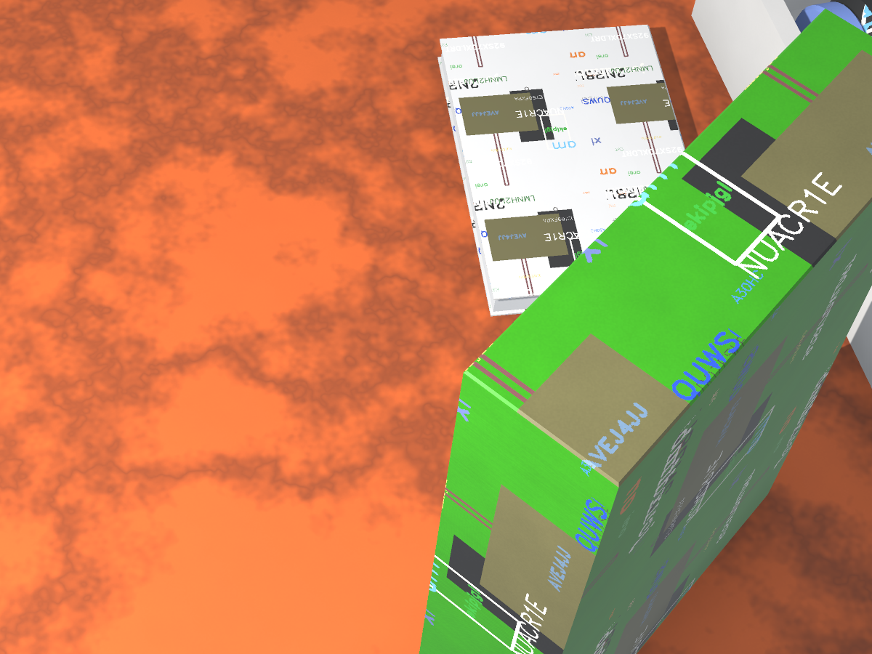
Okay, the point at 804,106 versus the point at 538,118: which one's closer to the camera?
point at 804,106

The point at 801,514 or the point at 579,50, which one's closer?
point at 801,514

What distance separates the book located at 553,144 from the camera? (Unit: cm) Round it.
90

